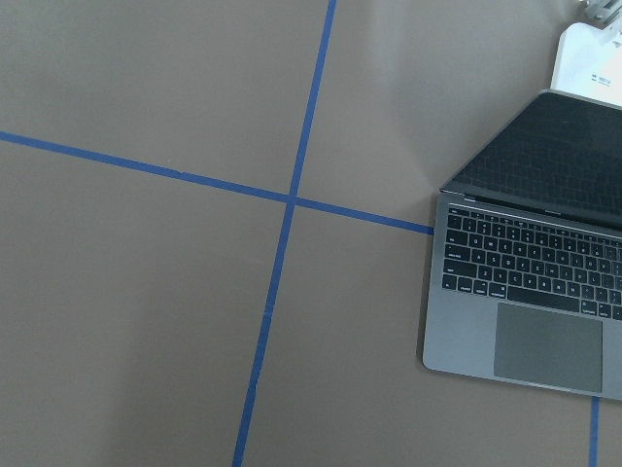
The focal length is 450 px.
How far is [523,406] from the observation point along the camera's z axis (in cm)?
51.5

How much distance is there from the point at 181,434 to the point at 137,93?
1.270ft

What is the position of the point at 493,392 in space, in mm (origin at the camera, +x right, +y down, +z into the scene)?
(208, 179, 514)

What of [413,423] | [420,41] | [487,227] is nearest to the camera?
[413,423]

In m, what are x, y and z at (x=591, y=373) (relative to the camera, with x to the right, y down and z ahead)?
(0.329, 0.161, 0.527)

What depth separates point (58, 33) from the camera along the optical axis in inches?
21.23

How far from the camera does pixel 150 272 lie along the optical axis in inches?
19.49

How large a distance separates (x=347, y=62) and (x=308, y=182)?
171 millimetres

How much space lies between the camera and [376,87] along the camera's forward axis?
0.579 meters

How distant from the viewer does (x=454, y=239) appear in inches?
21.27

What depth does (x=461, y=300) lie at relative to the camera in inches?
20.68

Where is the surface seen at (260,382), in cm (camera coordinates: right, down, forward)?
(-5.4, 15.9, 48.6)

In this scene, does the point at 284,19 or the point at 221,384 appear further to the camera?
the point at 284,19

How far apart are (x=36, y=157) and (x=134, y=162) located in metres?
0.107

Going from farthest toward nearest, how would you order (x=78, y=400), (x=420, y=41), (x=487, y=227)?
1. (x=420, y=41)
2. (x=487, y=227)
3. (x=78, y=400)

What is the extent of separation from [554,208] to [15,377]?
0.631m

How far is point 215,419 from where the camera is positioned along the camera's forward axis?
0.473 m

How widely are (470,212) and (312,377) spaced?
272 mm

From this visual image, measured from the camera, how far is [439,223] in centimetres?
54.3

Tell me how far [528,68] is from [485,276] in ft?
0.988

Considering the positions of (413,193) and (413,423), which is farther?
(413,193)

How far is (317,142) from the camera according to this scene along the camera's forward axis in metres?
0.552

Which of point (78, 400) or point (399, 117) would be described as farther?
point (399, 117)
